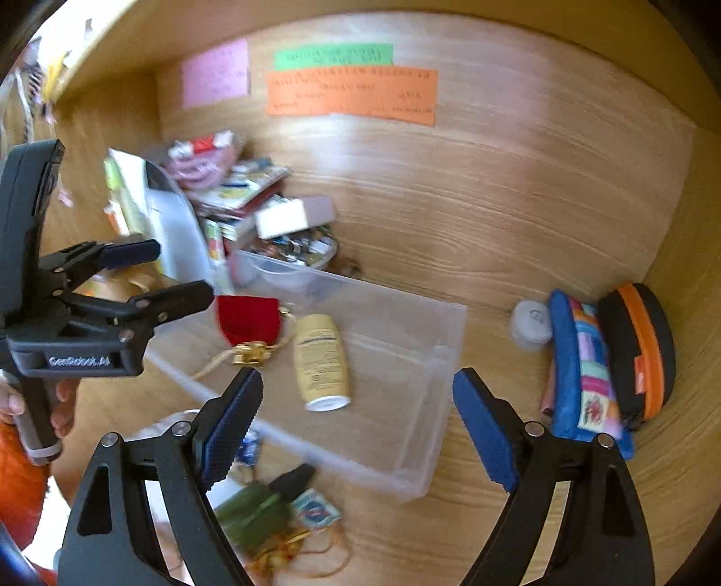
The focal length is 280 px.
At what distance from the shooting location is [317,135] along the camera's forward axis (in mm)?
292

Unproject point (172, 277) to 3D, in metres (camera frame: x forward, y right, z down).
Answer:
(0.384, -0.301, -0.037)

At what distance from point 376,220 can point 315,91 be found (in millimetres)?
180

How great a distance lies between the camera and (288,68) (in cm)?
23.8

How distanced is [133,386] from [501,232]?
466 millimetres

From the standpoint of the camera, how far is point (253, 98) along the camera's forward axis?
27.8 centimetres

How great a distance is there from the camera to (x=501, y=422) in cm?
7.1

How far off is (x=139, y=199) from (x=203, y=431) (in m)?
0.30

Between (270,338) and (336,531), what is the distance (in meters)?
0.20

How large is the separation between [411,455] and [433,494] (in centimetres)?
4.2

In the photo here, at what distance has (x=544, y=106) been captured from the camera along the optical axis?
6.78 inches

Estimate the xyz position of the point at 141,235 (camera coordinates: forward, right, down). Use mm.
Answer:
(263, -266, -80)

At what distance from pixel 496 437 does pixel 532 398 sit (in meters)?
0.24

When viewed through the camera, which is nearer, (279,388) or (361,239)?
(279,388)

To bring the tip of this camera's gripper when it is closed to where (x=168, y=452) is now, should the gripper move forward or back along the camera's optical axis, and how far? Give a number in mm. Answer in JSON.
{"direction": "back", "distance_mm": 74}

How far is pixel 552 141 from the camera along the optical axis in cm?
19.2

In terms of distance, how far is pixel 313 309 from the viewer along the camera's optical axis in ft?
1.03

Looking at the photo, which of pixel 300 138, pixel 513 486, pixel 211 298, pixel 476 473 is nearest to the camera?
pixel 513 486

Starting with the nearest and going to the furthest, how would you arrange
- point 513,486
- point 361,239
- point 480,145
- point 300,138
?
point 513,486, point 480,145, point 300,138, point 361,239

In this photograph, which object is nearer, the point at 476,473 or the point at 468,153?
the point at 476,473

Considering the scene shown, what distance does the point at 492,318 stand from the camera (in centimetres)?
33.0

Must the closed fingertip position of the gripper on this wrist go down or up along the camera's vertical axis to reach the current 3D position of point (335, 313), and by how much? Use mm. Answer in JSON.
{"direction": "up", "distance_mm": 23}

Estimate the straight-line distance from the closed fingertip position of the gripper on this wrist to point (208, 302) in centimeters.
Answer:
9.6

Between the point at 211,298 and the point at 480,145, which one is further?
the point at 480,145

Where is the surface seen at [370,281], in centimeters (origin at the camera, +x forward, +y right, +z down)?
(39.3, 2.1, -2.6)

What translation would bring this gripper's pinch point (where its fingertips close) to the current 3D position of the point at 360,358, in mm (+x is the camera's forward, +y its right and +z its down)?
(158, 3, 24)

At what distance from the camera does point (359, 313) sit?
0.931 ft
